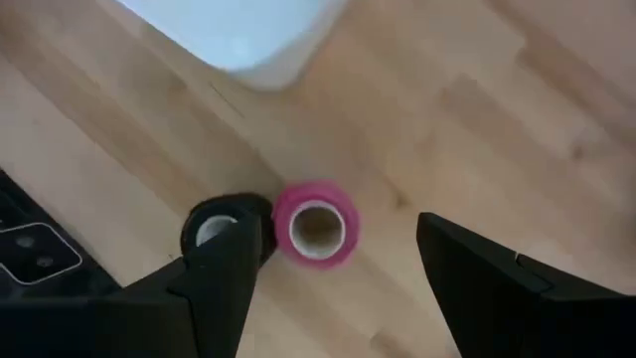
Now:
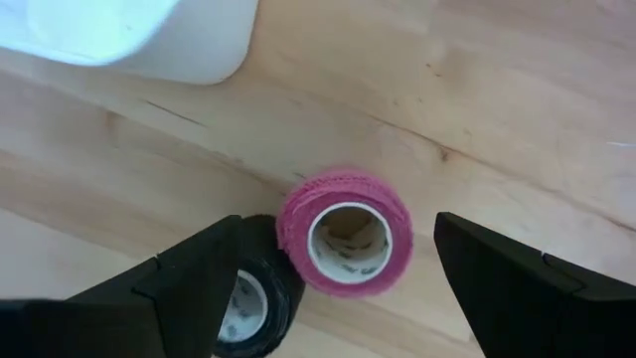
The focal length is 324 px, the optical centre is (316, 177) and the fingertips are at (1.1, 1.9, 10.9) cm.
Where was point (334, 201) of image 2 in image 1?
[316, 201]
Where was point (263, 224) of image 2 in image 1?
[259, 201]
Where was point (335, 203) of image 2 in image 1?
[316, 203]
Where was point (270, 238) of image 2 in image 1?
[263, 212]
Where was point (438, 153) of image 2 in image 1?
[396, 200]
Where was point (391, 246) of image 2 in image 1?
[342, 242]
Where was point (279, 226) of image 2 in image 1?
[275, 204]
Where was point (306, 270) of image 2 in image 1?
[283, 240]
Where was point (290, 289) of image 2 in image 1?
[266, 240]
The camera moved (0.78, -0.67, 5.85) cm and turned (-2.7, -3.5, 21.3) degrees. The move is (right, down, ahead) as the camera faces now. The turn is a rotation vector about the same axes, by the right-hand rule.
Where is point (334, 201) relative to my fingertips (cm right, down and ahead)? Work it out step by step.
Match in image 1: (316, 201)
Lens distortion: small
With the camera's turn undone = (316, 201) rotated by (2.7, 3.5, -21.3) degrees = (341, 181)
Disparity in y = 181 - 201 = -20 px
Pixels from centre = 181 - 177 = 4 px
Depth = (focal length * move down - pixels from centre * move ahead) / disparity = (324 * (-0.67) - 4 * 5.85) / (-20) = (-217.08 - 23.4) / (-20) = -240.48 / (-20) = 12.0 cm
Right of the camera = (x - centre x) * depth / focal length = (334 - 316) * 12.0 / 324 = 0.7 cm
Down from the camera = (y - centre y) * depth / focal length = (201 - 177) * 12.0 / 324 = 0.9 cm
From the fingertips = (right, down, depth) - fingertips = (0.7, 0.9, 12.0) - (1.1, 1.9, 10.9) = (-0.4, -1.0, 1.1) cm
Would the fingertips close on that exact spot? maybe
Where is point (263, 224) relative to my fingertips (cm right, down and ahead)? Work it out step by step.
Match in image 1: (259, 201)
Lens distortion: small
With the camera's turn undone = (259, 201) rotated by (2.7, 3.5, -21.3) degrees = (289, 201)
Disparity in x = 289 - 263 = 26 px
Pixels from centre = 289 - 316 = -27 px
Depth = (focal length * move right - pixels from centre * move ahead) / disparity = (324 * 0.78 - (-27) * 5.85) / 26 = (252.72 - (-157.95)) / 26 = 410.67 / 26 = 15.8 cm
Right of the camera = (x - centre x) * depth / focal length = (263 - 316) * 15.8 / 324 = -2.6 cm
Down from the camera = (y - centre y) * depth / focal length = (224 - 177) * 15.8 / 324 = 2.3 cm
From the fingertips = (right, down, depth) - fingertips = (-2.6, 2.3, 15.8) - (1.1, 1.9, 10.9) = (-3.7, 0.4, 4.9) cm
Would the fingertips close on that exact spot? no
